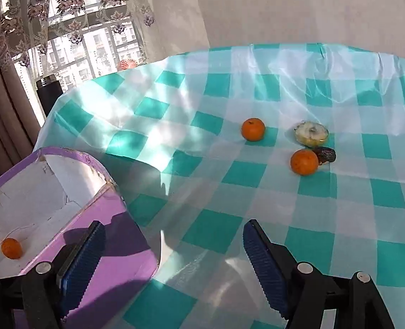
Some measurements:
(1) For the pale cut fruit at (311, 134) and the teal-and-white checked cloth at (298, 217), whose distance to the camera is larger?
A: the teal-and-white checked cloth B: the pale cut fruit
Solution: B
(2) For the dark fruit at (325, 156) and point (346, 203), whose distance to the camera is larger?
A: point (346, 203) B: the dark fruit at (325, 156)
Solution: B
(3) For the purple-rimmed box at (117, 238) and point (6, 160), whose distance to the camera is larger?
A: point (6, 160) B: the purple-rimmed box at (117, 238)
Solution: A
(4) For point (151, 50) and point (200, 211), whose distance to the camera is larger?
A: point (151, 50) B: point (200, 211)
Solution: A
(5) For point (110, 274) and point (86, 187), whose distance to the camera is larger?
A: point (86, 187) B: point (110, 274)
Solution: A
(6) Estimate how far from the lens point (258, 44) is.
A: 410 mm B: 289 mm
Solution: A
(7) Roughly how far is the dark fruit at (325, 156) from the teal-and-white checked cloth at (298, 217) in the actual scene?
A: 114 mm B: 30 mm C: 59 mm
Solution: A
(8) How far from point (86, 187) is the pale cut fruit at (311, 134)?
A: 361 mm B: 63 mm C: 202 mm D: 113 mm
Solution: A
